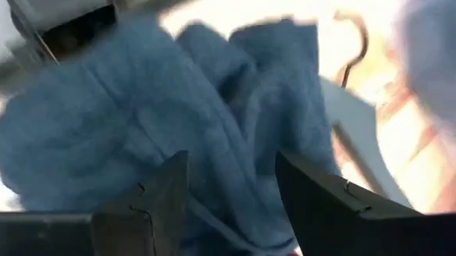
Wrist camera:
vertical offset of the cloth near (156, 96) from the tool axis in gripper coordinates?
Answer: up: 2.6 cm
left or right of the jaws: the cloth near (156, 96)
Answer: left
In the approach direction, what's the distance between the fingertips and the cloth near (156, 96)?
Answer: 0.9 cm
